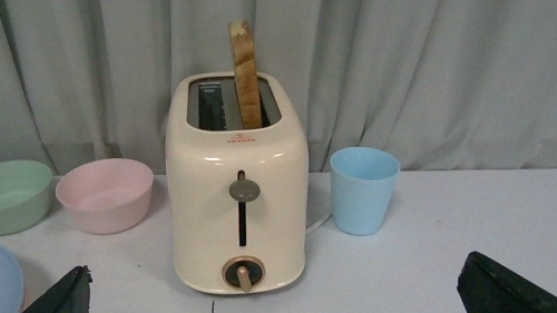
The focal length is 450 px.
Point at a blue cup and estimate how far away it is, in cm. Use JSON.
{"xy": [362, 213], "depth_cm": 48.8}
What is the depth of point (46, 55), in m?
0.530
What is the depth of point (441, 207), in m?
0.552
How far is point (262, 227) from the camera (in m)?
0.381
